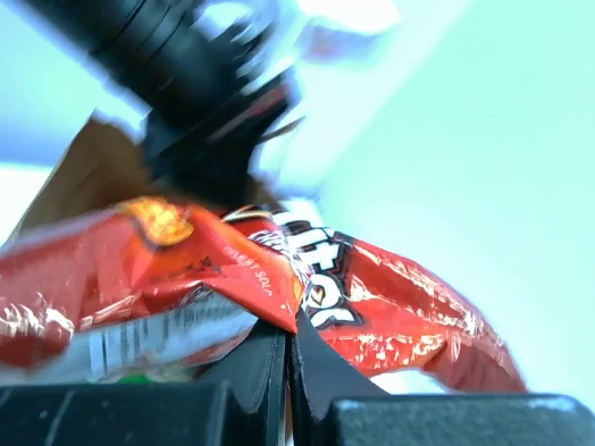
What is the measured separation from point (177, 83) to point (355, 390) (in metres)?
0.206

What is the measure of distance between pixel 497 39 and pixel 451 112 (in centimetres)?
12.5

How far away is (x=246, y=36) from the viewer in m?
0.257

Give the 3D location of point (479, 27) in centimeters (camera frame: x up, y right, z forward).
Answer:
(31.2, 29.2, 73.2)

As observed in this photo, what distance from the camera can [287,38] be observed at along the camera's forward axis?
23.9 centimetres

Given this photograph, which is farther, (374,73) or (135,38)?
(374,73)

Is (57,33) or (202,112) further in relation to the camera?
(202,112)

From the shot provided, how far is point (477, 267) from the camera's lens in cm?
70.0

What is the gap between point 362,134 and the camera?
2.970 feet

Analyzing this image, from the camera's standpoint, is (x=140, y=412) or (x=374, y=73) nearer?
(x=140, y=412)

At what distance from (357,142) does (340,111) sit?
0.079 meters

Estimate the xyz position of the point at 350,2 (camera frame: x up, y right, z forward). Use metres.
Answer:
(0.117, 0.028, 0.242)

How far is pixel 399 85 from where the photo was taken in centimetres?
84.7

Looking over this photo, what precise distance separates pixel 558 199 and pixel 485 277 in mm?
152

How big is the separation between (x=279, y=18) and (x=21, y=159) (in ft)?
1.968

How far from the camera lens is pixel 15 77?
0.582 metres

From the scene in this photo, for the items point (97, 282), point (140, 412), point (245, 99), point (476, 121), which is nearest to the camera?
point (140, 412)

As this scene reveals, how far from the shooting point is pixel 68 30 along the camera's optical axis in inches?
8.32

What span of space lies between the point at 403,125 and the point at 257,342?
30.85 inches

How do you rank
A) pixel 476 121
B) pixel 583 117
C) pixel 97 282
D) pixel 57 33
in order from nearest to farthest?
pixel 97 282, pixel 57 33, pixel 583 117, pixel 476 121

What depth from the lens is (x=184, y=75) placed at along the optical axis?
23.9 cm

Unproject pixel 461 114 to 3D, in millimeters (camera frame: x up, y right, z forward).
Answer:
(178, 268, 744)

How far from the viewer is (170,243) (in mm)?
131
